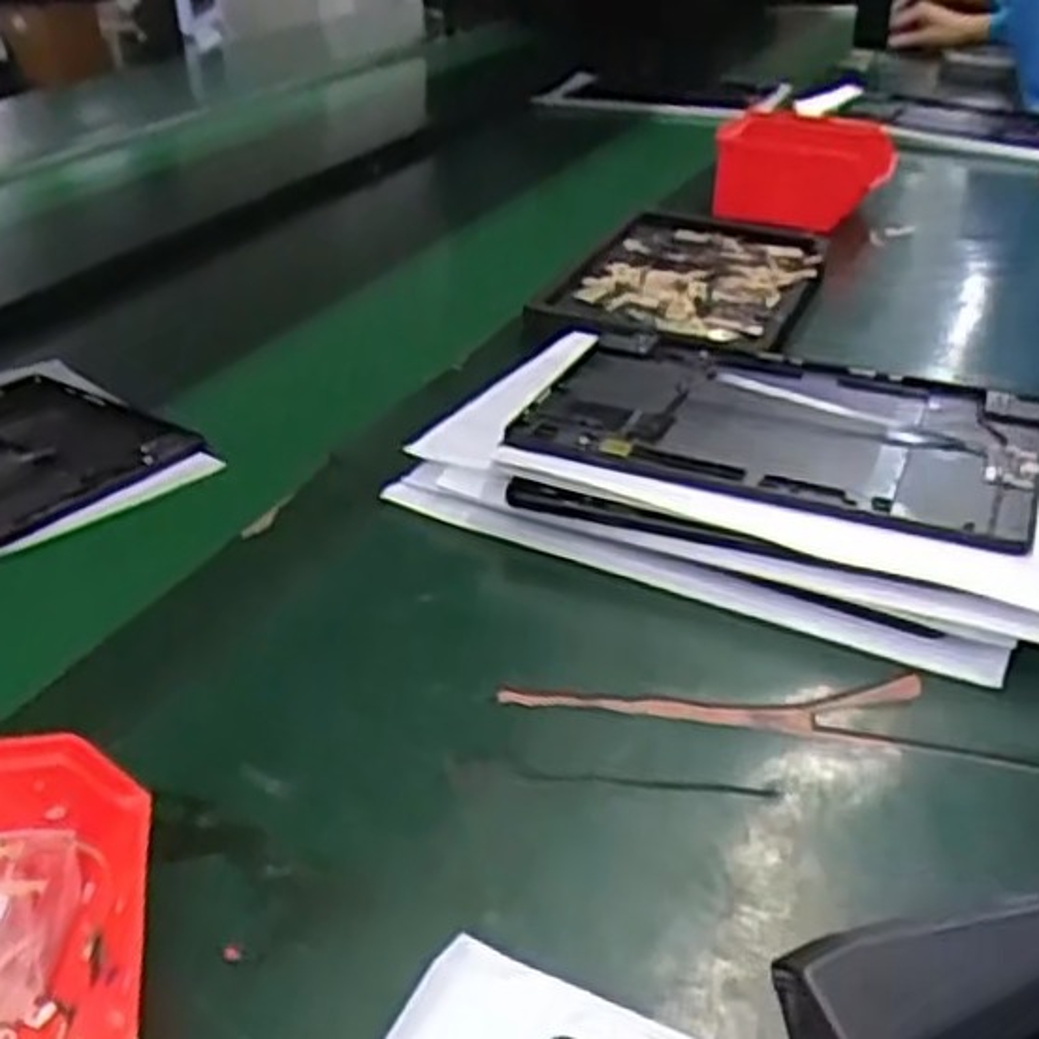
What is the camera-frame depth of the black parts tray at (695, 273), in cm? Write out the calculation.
Edge pixels: (530, 307), (822, 246)
Actual size parallel to the image plane ~ 20.5 cm
Size in the image = sqrt((822 - 530)**2 + (307 - 246)**2) = 298 px
Focal length ~ 1210 px
Distance from the camera = focal length * actual size / size in the image = 1210 * 20.5 / 298 = 83.2 cm
